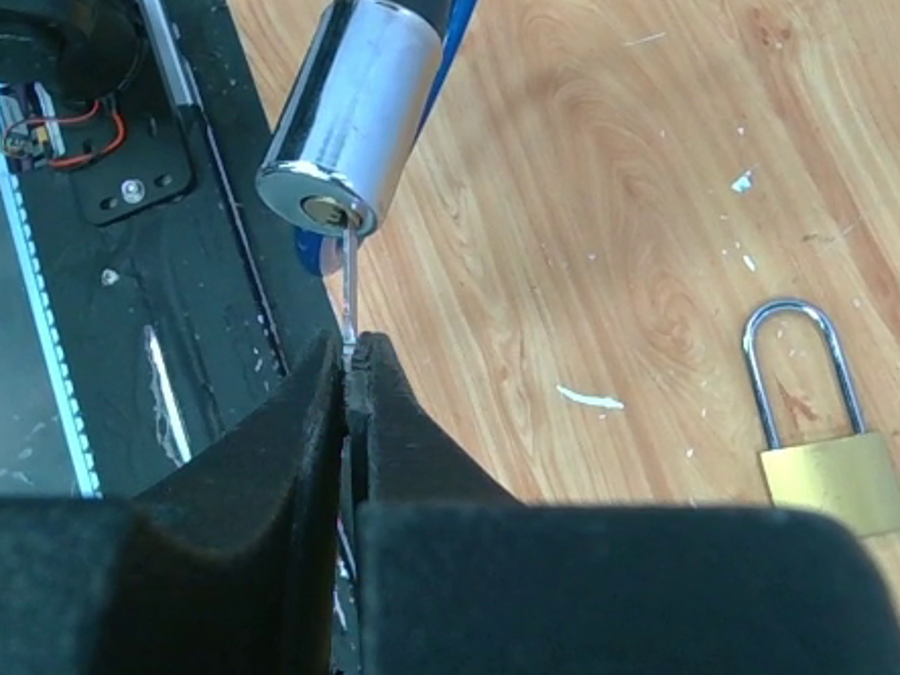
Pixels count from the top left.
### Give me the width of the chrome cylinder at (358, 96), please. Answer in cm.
~2.4 centimetres

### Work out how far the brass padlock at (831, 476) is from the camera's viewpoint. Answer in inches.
~16.0 inches

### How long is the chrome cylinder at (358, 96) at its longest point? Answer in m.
~0.044 metres

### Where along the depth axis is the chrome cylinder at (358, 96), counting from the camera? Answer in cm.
~15.5 centimetres

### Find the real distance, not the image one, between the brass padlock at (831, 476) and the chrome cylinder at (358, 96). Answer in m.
~0.357 metres

